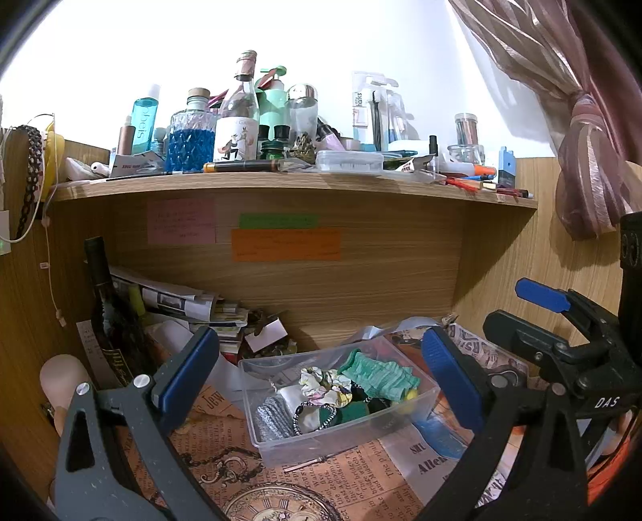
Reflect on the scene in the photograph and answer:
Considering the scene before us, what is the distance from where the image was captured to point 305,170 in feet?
0.756

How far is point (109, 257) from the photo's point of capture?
0.353m

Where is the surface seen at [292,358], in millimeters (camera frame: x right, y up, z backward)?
(-45, -160, -371)

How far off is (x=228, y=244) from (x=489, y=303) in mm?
557

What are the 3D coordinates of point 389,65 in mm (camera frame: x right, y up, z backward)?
(156, 442, -419)

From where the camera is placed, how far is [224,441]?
254 mm

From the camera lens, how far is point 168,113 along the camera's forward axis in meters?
0.359

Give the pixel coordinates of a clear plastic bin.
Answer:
(425, 398)

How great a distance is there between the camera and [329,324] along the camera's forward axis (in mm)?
518

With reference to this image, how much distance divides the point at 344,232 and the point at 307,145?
23.3 centimetres

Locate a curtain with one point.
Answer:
(581, 160)

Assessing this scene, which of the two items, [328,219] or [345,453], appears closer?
[345,453]

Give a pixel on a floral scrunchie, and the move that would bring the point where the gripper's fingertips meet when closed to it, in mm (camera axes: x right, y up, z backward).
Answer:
[323, 382], offset (4, -137, -182)

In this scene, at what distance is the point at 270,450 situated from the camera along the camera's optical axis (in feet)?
0.680

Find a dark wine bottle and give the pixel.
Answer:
(108, 320)

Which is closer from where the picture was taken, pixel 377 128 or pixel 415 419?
pixel 415 419

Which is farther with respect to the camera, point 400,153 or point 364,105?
point 364,105

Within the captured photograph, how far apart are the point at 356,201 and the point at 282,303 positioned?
0.815ft

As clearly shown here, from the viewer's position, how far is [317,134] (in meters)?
0.342

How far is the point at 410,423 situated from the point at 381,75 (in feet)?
1.971

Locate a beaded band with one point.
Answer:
(313, 417)

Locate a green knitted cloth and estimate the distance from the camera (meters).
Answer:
(379,374), 0.301 meters

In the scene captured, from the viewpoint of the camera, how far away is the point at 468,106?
455 mm
